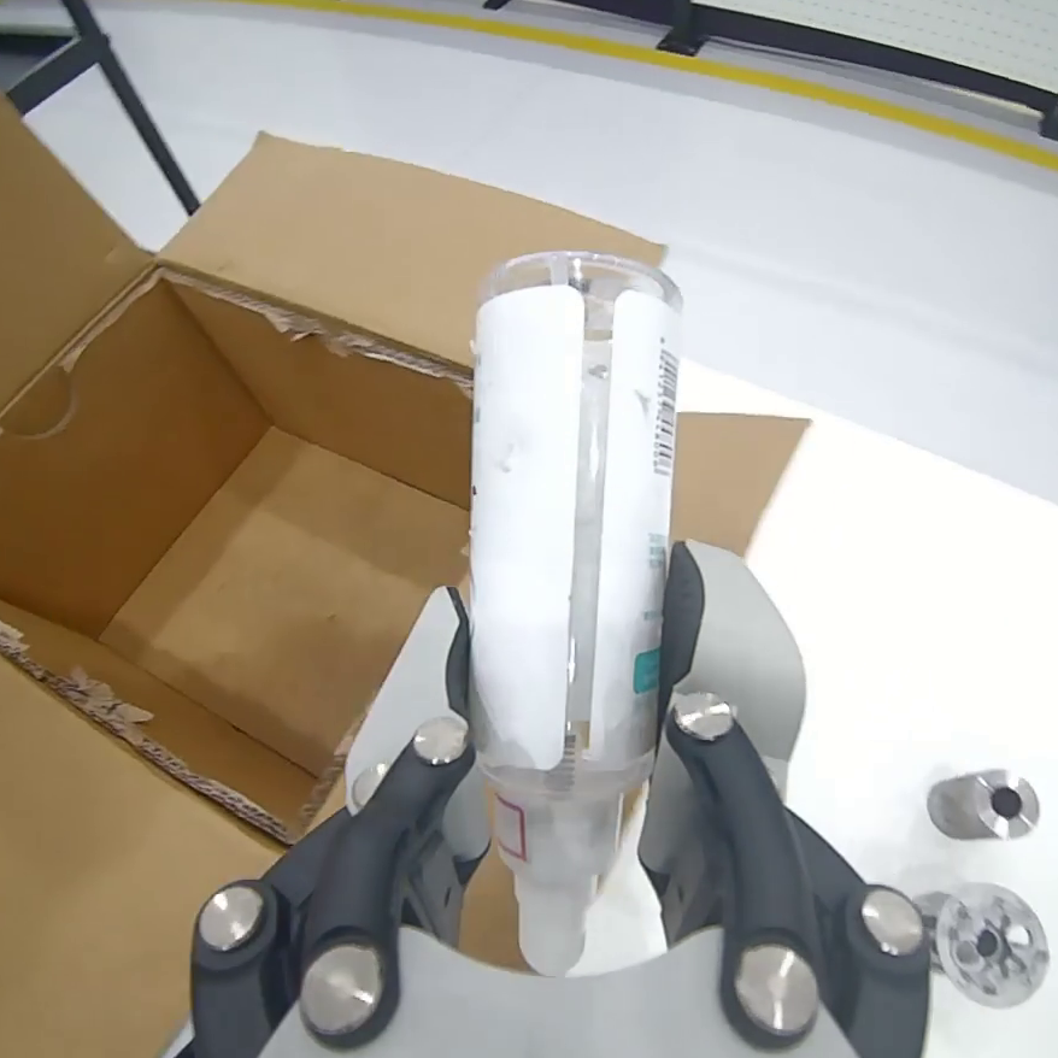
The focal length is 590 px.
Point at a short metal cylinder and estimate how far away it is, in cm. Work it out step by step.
Location: (983, 803)
Edge pixels: (927, 806), (1039, 802)
Apparent size = √((1039 - 927)² + (806 - 802)²) = 112 px
Real size ≈ 6.1 cm
Depth = focal length · real size / apparent size = 590 · 6.1 / 112 = 32.1 cm
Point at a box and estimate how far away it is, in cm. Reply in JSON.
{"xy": [75, 460], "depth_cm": 37.1}
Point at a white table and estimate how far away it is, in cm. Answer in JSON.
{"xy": [977, 558], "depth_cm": 42.1}
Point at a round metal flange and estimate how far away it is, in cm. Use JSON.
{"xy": [989, 940], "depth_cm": 28.5}
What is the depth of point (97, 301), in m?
0.352
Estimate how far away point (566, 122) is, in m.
1.736
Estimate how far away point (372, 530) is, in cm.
45.4
